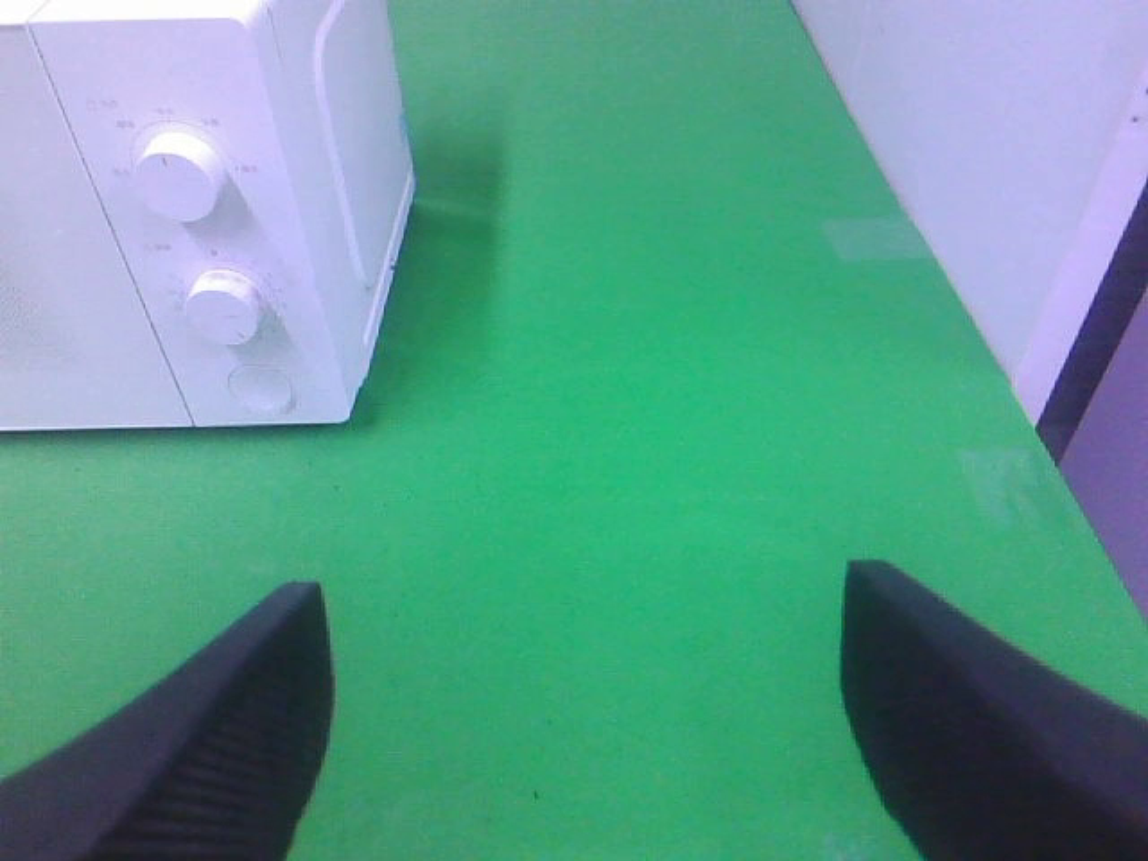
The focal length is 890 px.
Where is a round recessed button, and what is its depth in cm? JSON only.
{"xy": [260, 386], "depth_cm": 51.0}
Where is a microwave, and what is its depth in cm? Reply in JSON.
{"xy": [208, 174], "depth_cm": 40.8}
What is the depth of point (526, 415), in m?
0.556
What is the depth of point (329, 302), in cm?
48.8
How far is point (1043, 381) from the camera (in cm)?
58.0
